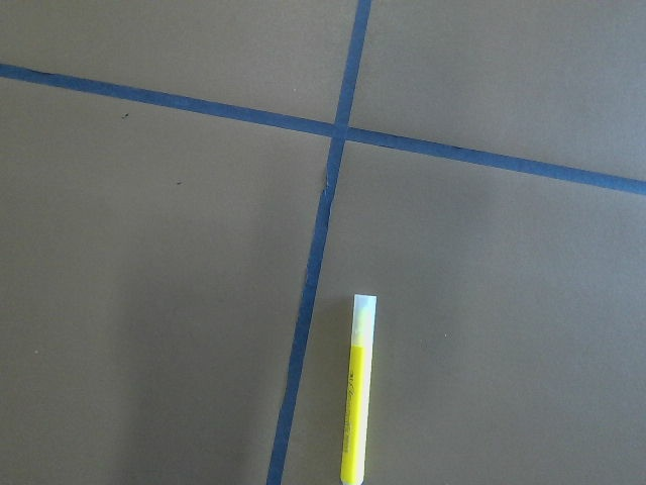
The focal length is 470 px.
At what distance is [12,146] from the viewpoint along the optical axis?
0.348 metres

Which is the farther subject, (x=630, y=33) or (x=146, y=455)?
(x=630, y=33)

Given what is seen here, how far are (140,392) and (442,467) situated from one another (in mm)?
223

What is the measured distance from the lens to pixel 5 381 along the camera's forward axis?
13.18 inches

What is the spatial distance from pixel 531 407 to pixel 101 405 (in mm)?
310

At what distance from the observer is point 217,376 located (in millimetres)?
337

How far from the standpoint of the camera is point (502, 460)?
1.098 feet

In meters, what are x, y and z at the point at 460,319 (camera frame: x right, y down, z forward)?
(0.100, 0.058, 0.342)

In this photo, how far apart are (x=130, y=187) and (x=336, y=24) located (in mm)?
199

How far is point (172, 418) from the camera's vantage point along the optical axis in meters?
0.334

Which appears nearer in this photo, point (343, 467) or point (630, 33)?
point (343, 467)

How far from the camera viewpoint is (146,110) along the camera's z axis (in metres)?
0.351

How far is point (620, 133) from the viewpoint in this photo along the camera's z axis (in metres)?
0.354

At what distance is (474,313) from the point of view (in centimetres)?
34.2

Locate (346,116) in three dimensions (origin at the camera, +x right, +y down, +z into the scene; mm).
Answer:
(17, -94, 352)

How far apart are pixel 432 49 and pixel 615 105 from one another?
0.479 ft

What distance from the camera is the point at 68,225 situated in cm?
34.4

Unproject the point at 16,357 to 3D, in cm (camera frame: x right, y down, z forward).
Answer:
(-22.2, 8.4, 33.6)

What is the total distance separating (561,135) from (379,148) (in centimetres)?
13.9

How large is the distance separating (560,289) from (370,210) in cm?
15.2
